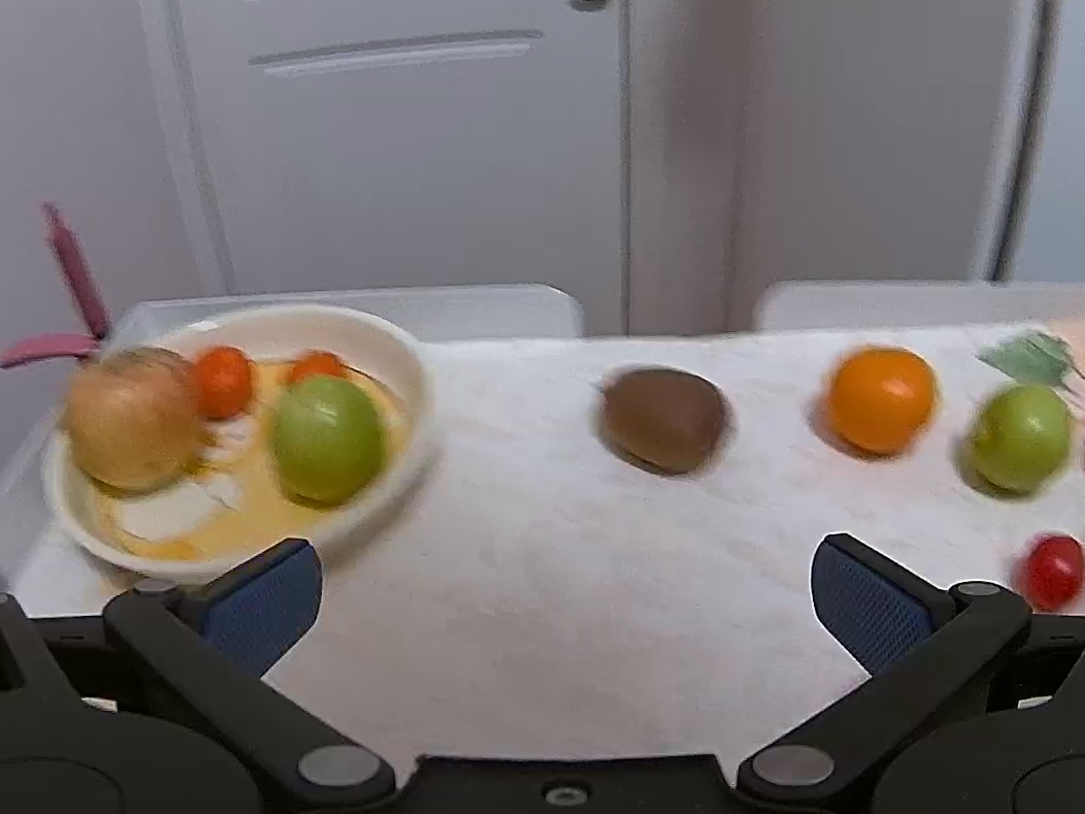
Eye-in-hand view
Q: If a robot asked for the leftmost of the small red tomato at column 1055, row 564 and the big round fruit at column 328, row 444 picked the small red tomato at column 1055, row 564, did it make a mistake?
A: yes
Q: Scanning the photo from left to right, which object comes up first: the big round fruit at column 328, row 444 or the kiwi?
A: the big round fruit
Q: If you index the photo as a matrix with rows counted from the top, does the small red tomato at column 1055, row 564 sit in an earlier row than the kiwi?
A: no
